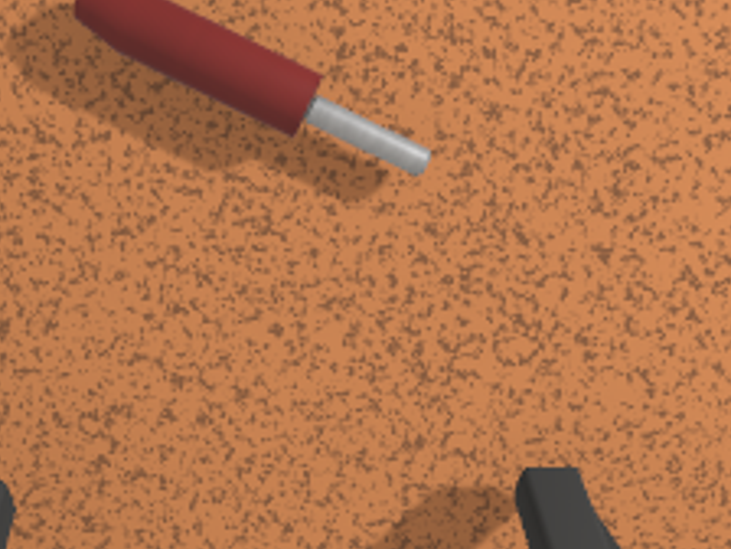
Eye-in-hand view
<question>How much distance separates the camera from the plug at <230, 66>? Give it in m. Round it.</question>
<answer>0.10 meters.</answer>
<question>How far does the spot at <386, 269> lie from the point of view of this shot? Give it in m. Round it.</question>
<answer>0.12 meters.</answer>
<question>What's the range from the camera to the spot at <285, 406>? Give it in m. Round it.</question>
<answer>0.12 meters.</answer>
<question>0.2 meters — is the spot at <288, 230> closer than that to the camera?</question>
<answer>Yes.</answer>
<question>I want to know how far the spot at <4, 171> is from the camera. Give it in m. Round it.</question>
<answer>0.11 meters.</answer>
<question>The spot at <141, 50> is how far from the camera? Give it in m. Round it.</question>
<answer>0.10 meters.</answer>
